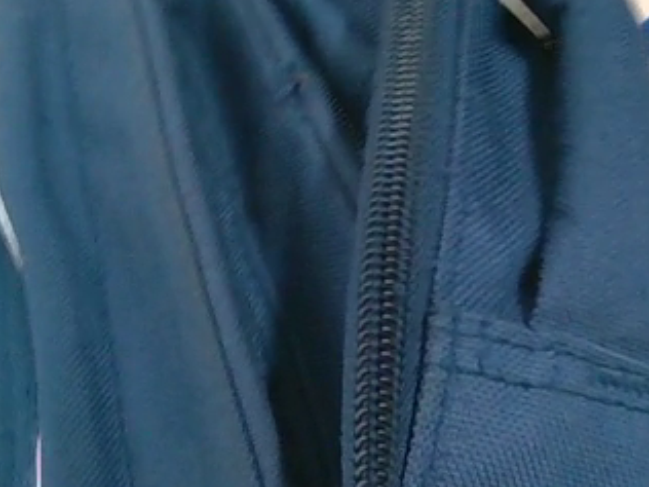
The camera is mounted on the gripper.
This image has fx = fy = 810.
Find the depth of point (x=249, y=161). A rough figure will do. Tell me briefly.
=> The range from the camera to point (x=249, y=161) is 18 cm.
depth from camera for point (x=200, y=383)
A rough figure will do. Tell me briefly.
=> The distance between the lens and point (x=200, y=383) is 15 cm.
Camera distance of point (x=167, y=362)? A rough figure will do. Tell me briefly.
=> Point (x=167, y=362) appears at a camera distance of 15 cm.
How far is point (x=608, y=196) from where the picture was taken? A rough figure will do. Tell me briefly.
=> The camera sees point (x=608, y=196) at a depth of 14 cm.
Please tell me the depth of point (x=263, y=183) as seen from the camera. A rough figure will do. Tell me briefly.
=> The range from the camera to point (x=263, y=183) is 17 cm.
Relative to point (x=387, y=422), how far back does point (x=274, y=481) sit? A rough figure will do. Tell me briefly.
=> Point (x=274, y=481) is more remote from the camera than point (x=387, y=422) by 4 cm.
